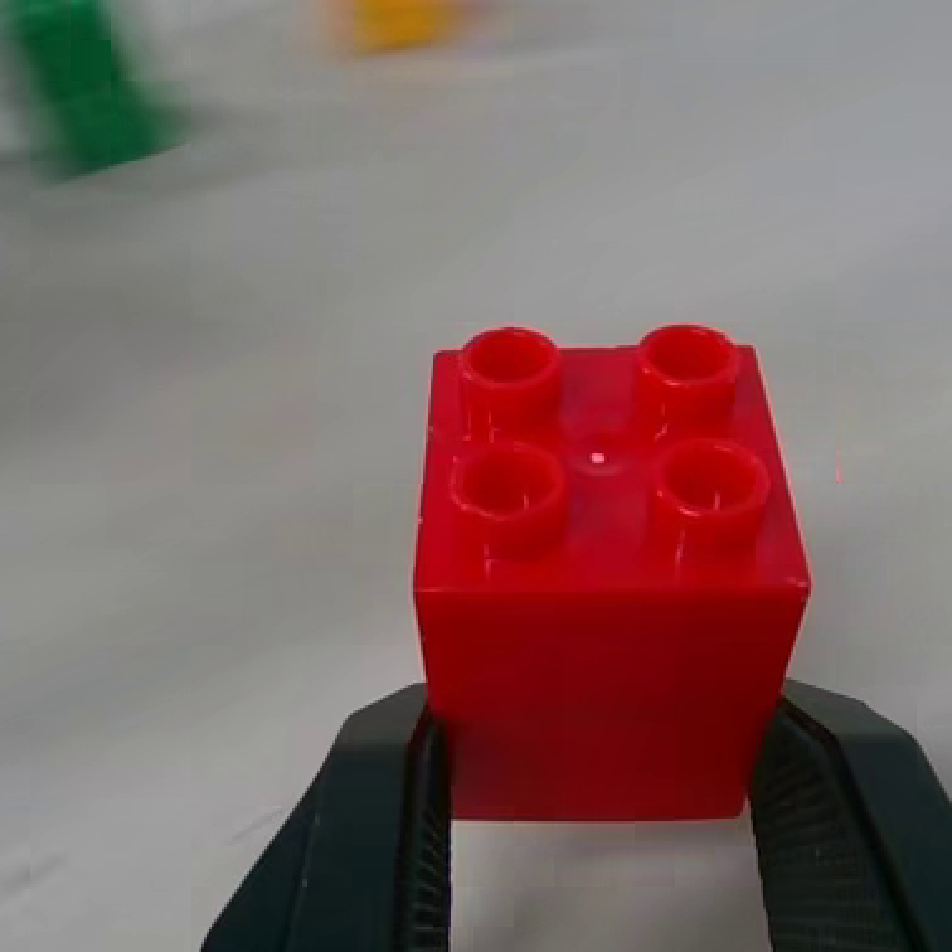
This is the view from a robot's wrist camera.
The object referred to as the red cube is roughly 44 millimetres long.
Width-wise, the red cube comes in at 31 millimetres.
